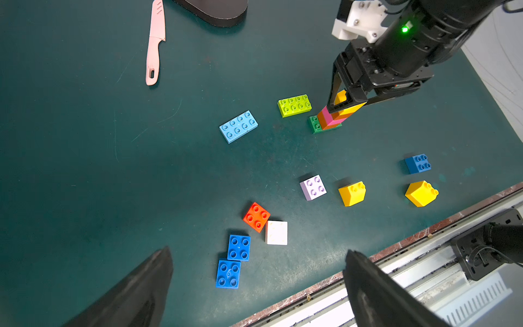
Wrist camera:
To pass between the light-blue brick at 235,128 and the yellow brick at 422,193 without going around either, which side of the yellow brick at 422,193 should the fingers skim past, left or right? left
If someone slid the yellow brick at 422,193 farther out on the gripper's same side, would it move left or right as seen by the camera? right
